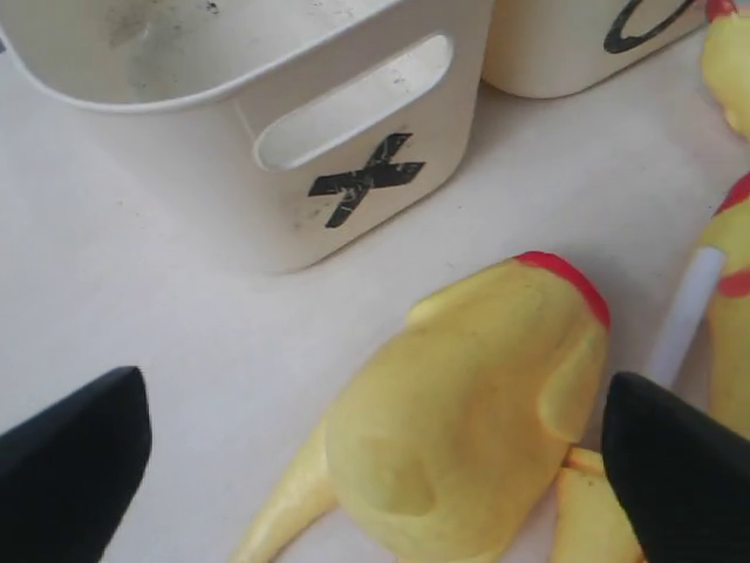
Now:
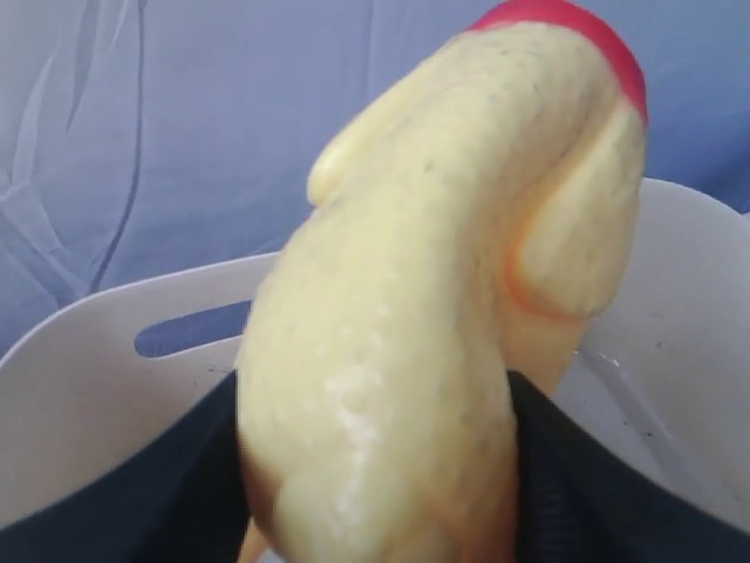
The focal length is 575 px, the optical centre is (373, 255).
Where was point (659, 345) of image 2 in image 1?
out of view
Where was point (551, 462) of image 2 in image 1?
on the gripper
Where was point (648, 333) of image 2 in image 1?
out of view
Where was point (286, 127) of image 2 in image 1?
out of view
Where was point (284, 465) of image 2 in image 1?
moved
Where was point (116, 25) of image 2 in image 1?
out of view
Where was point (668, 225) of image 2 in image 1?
out of view
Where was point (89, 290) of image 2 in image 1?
out of view
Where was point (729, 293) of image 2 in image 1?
out of view
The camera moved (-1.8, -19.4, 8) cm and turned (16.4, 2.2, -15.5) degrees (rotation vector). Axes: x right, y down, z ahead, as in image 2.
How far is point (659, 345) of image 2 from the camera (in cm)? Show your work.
Same point in image 1: out of view, so can't triangulate
Depth by eye: about 37.3 cm
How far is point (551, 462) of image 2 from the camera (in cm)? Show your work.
Same point in image 1: it moves with the camera, so can't triangulate
Depth by eye: about 8.4 cm
